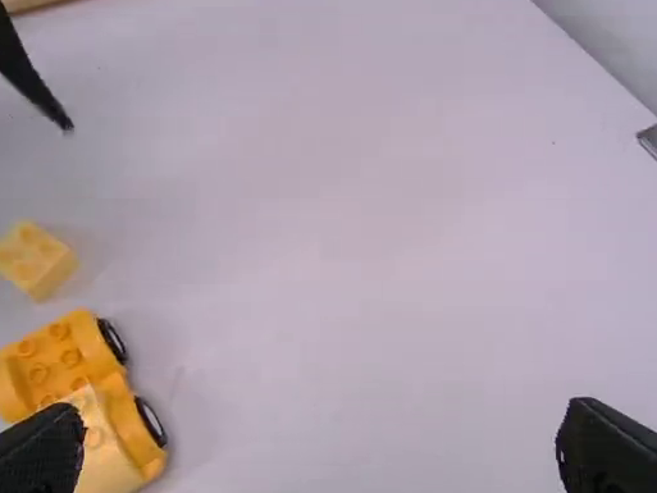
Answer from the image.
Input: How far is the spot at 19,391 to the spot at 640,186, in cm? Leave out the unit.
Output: 38.8
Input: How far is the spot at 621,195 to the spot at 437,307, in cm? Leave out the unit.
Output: 15.7
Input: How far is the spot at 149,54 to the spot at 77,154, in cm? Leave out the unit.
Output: 10.1
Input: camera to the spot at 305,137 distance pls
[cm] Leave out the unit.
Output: 34.6
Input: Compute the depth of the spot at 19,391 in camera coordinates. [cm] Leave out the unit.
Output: 23.2
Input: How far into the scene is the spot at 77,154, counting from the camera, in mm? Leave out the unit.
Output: 332
